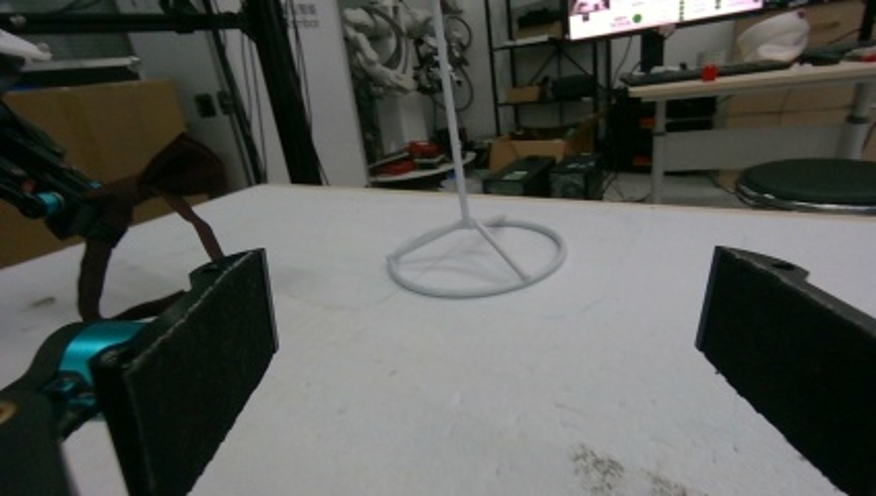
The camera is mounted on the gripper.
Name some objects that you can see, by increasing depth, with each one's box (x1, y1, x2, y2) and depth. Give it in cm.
- white desk: [0, 186, 876, 496], 21.0 cm
- black round stool: [736, 159, 876, 215], 93.6 cm
- white desk: [628, 62, 876, 203], 166.3 cm
- cardboard box: [488, 114, 603, 172], 254.4 cm
- cardboard box: [514, 21, 564, 41], 305.5 cm
- cardboard box: [506, 87, 541, 103], 327.6 cm
- black metal shelf: [483, 0, 609, 134], 330.9 cm

